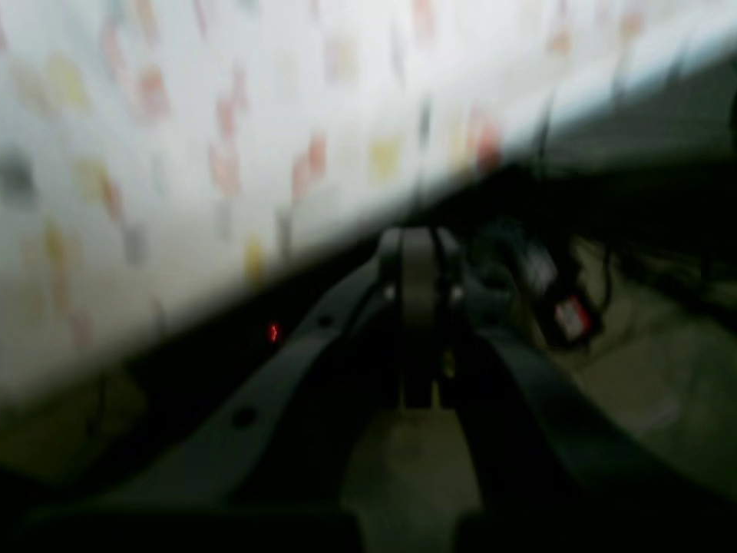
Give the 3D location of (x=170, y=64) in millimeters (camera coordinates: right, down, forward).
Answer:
(-69, -75, 155)

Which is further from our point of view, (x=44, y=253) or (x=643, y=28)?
(x=44, y=253)

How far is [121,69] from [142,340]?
0.099 meters

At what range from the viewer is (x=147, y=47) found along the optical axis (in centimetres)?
15.5

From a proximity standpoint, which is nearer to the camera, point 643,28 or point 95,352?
point 643,28

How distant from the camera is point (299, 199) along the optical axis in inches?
6.22

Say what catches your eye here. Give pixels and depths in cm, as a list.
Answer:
- speckled table [145, 115]: 15.9 cm

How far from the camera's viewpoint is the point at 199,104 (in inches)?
6.18

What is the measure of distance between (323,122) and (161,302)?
0.297 ft

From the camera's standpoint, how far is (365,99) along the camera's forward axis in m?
0.152

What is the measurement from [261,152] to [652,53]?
0.144 meters

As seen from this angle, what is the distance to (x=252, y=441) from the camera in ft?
0.205

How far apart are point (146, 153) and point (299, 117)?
0.188ft

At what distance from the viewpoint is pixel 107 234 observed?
0.166 m

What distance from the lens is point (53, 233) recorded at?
0.167 metres

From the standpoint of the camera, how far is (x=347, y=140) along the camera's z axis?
15.5 cm

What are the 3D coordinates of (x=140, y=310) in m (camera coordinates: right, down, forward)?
(-0.085, 0.013, 0.167)
